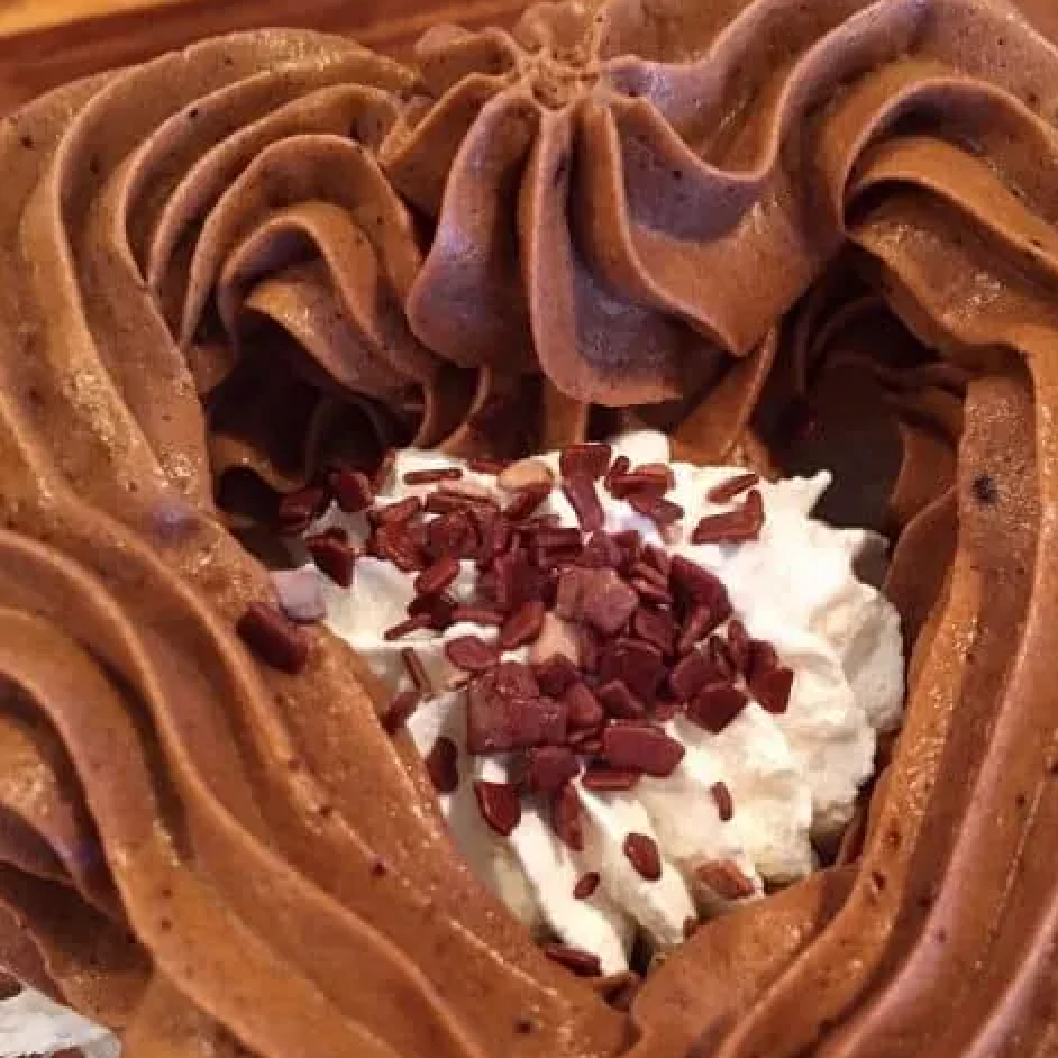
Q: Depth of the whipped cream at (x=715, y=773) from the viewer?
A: 7.5 in
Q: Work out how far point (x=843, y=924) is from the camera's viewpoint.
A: 7.0 in
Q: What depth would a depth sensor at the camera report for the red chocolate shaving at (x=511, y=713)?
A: 7.3 in
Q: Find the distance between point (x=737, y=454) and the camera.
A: 8.2 in
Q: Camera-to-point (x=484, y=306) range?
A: 7.9 in
